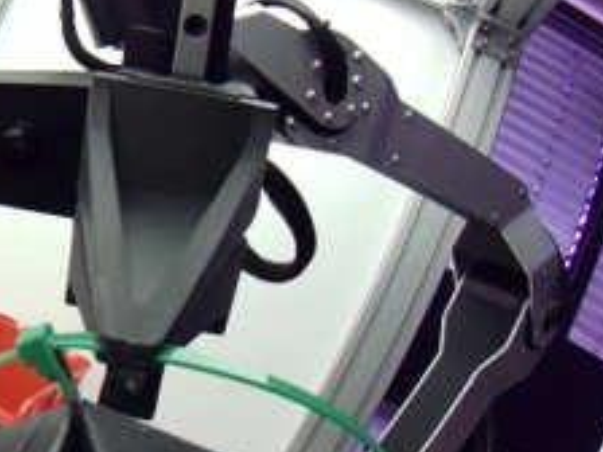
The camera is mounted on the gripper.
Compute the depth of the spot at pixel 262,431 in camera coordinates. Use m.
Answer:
0.813 m.
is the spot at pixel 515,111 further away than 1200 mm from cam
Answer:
Yes.
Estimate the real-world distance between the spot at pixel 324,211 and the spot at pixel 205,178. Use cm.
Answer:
67.8 cm.
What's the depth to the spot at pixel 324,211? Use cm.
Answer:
83.2 cm.
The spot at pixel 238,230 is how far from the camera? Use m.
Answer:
0.141 m.
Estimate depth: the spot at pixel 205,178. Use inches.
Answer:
6.1 in.
